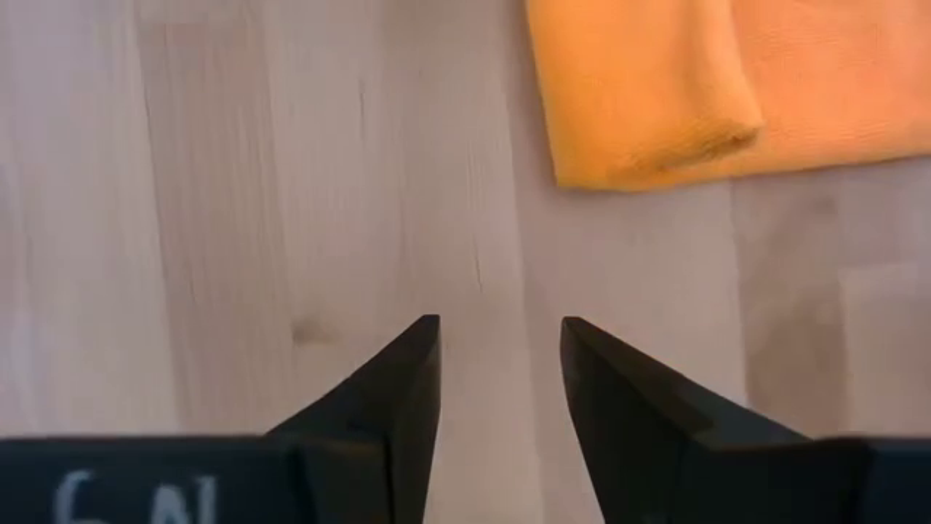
[request] pointing at the orange towel near x=835, y=53: required horizontal and vertical move
[reply] Right 0.145 m; up 0.068 m
[request] How far should the fingers shift up or down, in the wrist frame, to be in line with the yellow cloth near x=661, y=72?
[reply] Up 0.059 m
[request] Please say if the yellow cloth near x=661, y=72 is on the left or right of the tool.
[reply] Right
